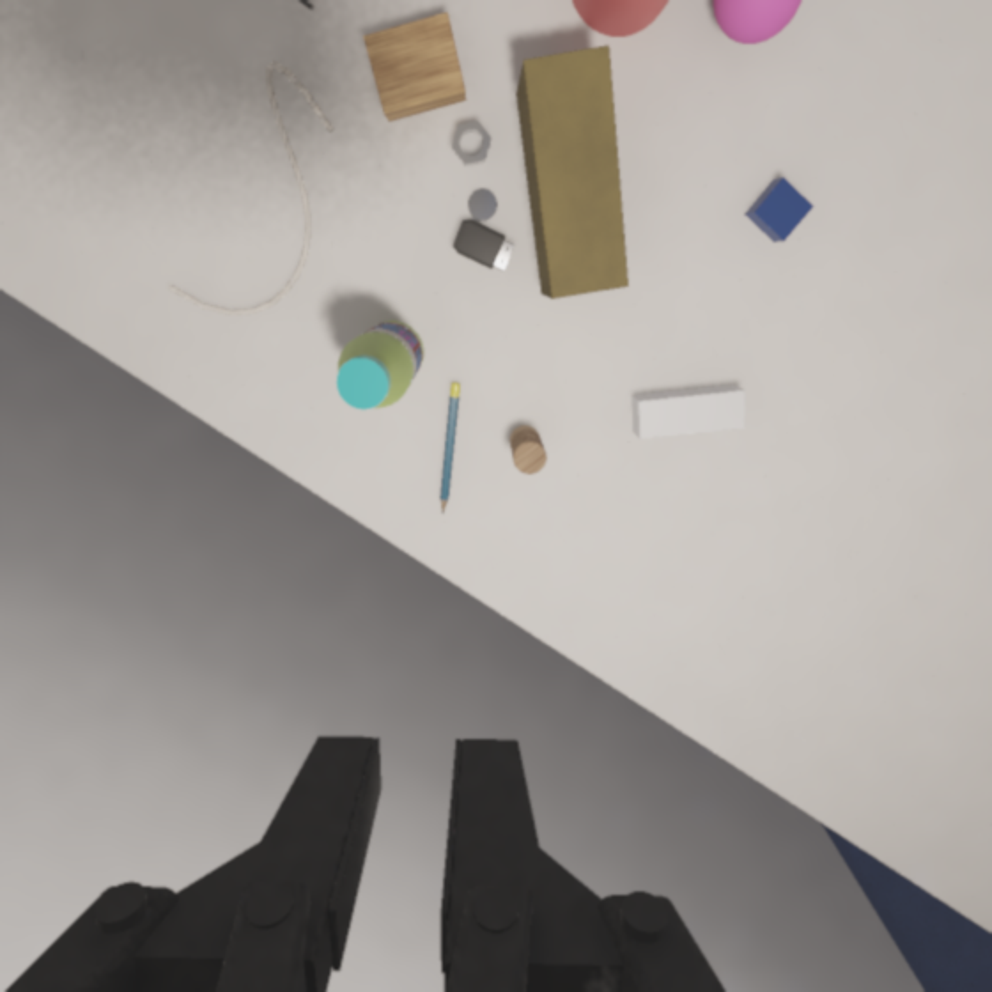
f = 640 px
Query: Is the cylinder located at the right of the gripper, in this picture?
A: Yes
B: No
Result: A
Query: Are my fingertips within 18cm of the block seen at (x=573, y=172)?
A: No
B: Yes
Result: A
Query: The gripper needs to line up with the bottle; what side-to-side move does that take?
A: 5.6cm left
B: 5.6cm right
Result: A
Query: Does the spot at (x=578, y=94) lie left or right of the jaws?
A: right
B: left
Result: A
Query: Work out how far the gripper fingertips are from the plug.
A: 44.8cm
B: 26.3cm
C: 15.5cm
D: 9.1cm
Result: A
Query: How far off are the gripper fingertips from the pencil?
A: 13.1cm
B: 7.1cm
C: 24.3cm
D: 44.9cm
Result: D
Query: Is the bottle still farther away than 20cm along the line the tool tip is pointing?
A: Yes
B: No
Result: A
